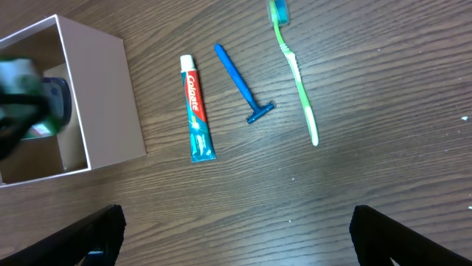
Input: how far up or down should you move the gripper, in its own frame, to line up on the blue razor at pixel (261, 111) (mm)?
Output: The gripper should go 32 millimetres down.
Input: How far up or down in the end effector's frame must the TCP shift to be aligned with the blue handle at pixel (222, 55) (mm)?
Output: Move 32 millimetres up.
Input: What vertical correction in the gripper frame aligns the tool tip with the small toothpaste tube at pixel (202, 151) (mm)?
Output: Go 91 millimetres down.
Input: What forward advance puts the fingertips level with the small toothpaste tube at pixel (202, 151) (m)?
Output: 0.219 metres or so.
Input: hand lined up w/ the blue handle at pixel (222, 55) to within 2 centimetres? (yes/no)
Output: no
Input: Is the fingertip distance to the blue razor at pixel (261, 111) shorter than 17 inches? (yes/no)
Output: yes
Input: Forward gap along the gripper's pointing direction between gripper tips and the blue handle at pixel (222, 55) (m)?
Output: 0.258 metres in the pointing direction.
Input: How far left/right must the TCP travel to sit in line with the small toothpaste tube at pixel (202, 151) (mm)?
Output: Just about 45 millimetres left.
